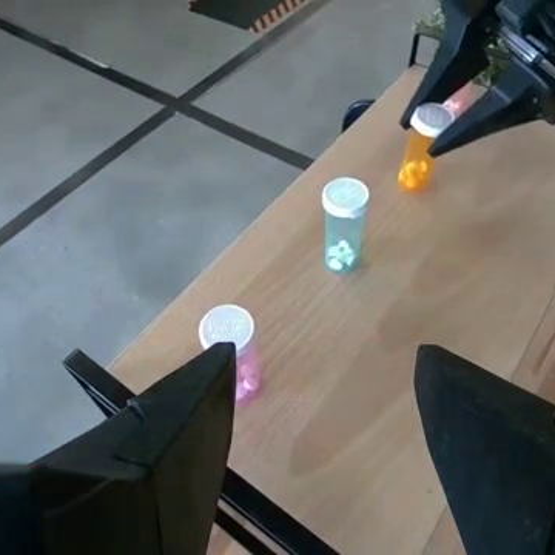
grip width for the white cap seen at (346, 191) ... 25 mm
Distance (the pink bottle seen at (227, 324), the small orange white-capped medicine bottle seen at (432, 117)) ... 203 mm
range to the pink bottle seen at (227, 324) ... 236 mm
